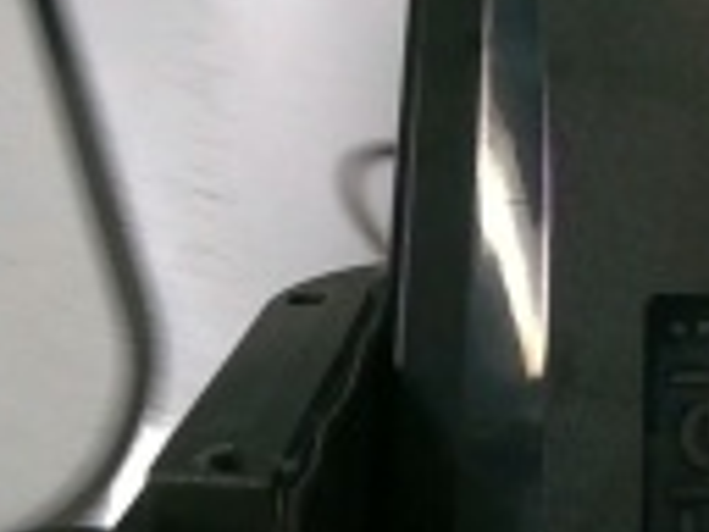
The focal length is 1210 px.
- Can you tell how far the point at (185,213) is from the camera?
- 5.1 inches
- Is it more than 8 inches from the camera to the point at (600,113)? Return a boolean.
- false
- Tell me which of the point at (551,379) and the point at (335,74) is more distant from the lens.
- the point at (335,74)
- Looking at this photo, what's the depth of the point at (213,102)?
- 5.2 inches
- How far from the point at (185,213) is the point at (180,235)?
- 0.1 inches
